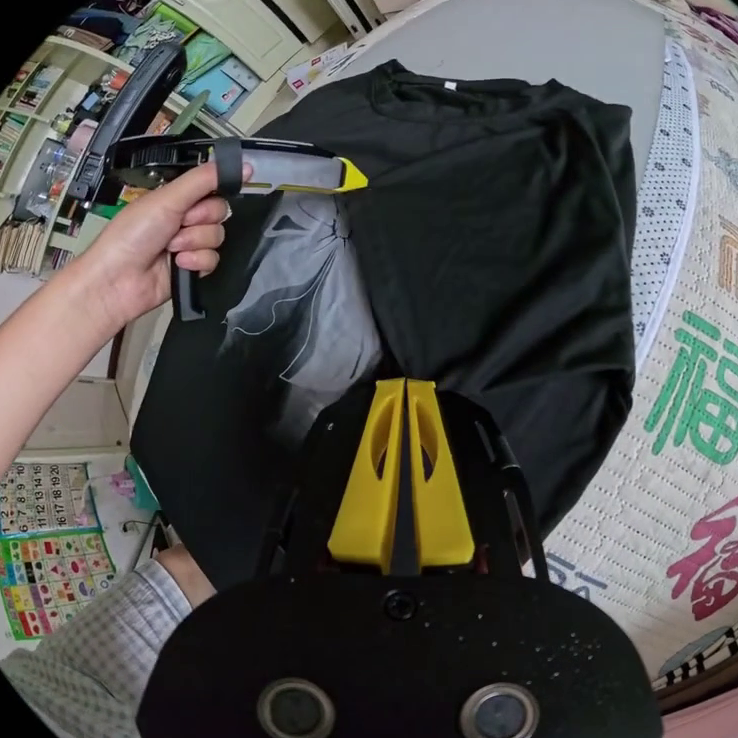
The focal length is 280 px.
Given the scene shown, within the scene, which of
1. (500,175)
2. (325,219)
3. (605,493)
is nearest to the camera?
(605,493)

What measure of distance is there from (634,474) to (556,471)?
0.189 ft

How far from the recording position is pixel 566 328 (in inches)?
5.56

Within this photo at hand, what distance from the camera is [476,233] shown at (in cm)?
17.5

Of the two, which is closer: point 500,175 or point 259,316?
point 500,175

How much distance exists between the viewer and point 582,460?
132mm

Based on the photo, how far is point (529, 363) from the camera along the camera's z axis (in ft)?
0.487

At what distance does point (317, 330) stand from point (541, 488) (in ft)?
0.649

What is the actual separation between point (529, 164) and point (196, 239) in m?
0.248

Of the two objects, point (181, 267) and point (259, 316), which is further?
point (259, 316)

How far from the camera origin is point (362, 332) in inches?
8.19

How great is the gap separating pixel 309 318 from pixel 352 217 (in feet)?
0.298

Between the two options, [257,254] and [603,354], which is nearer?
[603,354]

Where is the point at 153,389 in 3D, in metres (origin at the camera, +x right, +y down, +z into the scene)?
(-0.336, 0.024, 0.371)

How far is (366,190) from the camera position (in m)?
0.216

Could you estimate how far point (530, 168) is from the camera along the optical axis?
16.0 cm

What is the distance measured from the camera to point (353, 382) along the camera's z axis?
20.6 centimetres

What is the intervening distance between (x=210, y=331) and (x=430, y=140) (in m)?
0.299

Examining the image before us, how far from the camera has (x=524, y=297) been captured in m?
0.153

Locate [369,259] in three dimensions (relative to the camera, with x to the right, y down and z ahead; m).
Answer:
(-0.001, -0.082, 0.205)

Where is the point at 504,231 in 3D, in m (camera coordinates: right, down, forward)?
(0.089, -0.096, 0.167)

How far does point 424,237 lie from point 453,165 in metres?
0.074

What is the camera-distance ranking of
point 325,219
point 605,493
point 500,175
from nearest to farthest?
point 605,493 → point 500,175 → point 325,219
